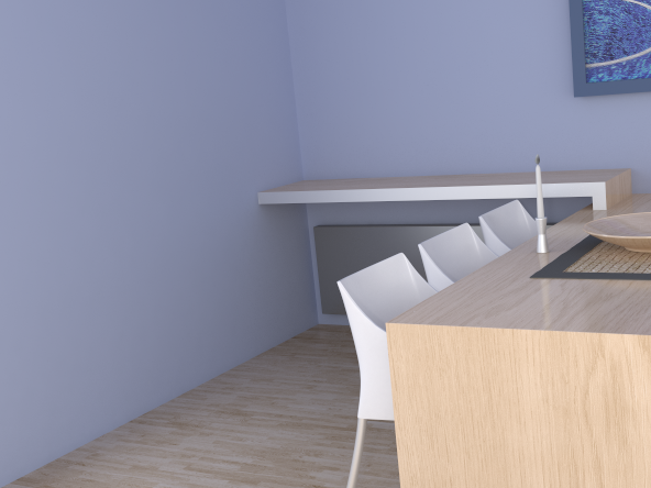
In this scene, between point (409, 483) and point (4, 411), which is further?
point (4, 411)

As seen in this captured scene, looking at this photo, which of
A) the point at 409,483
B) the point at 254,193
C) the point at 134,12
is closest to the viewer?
the point at 409,483

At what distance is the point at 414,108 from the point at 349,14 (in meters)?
0.61

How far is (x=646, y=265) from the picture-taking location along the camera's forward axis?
120 inches

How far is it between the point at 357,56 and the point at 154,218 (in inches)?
58.9

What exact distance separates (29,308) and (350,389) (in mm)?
1460

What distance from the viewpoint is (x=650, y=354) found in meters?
2.33

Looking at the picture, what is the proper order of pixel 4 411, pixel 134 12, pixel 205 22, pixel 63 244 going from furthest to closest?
pixel 205 22 > pixel 134 12 > pixel 63 244 > pixel 4 411

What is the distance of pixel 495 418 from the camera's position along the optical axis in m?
2.58

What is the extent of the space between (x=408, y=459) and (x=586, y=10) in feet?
8.53

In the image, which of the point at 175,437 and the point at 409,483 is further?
the point at 175,437

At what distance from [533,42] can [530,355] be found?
2.58m

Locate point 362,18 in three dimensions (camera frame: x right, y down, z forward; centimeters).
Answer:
(19, -119, 513)

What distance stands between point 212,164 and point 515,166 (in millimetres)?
1502

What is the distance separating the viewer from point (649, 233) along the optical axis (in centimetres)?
344

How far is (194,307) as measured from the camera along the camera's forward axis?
4678 millimetres

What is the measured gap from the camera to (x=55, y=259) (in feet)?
12.9

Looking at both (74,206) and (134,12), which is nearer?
(74,206)

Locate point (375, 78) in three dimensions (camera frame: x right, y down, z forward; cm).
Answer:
(26, -87, 516)

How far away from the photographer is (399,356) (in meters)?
2.69

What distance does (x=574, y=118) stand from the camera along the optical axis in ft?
15.3

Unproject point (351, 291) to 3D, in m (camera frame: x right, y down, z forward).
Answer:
(0.08, 0.15, 3.08)

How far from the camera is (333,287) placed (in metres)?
5.46
